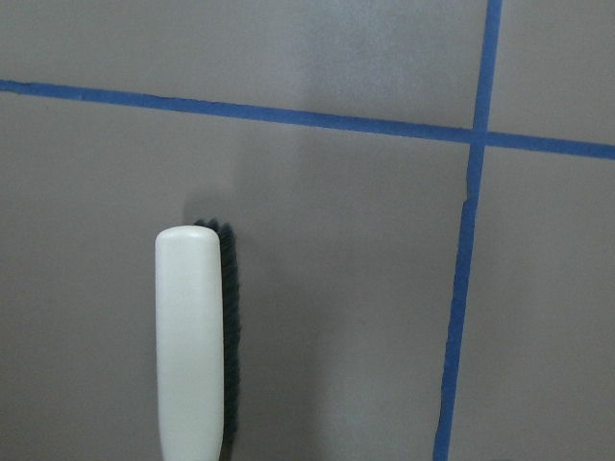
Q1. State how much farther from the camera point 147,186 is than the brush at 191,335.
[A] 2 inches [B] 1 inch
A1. A

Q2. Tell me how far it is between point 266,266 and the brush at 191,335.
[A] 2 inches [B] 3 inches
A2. B

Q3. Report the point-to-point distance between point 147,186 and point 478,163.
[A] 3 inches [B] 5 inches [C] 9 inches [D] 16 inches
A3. C

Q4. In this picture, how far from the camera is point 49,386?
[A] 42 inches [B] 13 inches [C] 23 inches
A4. B

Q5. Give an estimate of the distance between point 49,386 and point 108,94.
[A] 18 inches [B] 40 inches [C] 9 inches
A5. C

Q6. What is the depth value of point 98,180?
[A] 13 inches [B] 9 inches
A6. A

